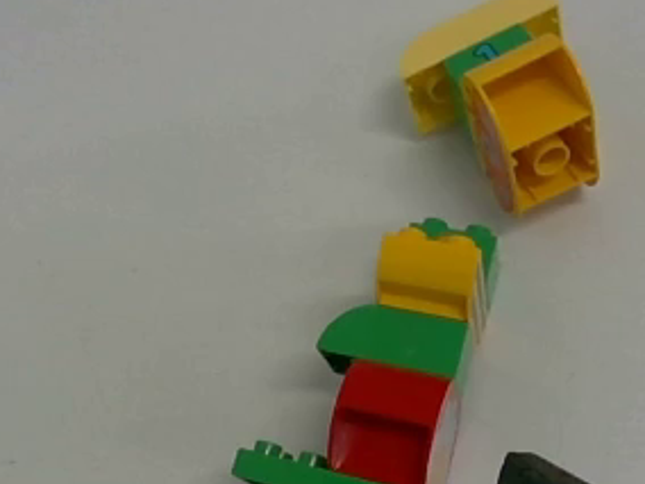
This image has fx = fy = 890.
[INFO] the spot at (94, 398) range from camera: 36 cm
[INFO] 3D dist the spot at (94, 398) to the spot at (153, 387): 3 cm
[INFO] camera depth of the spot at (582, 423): 31 cm
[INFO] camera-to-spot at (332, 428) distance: 27 cm
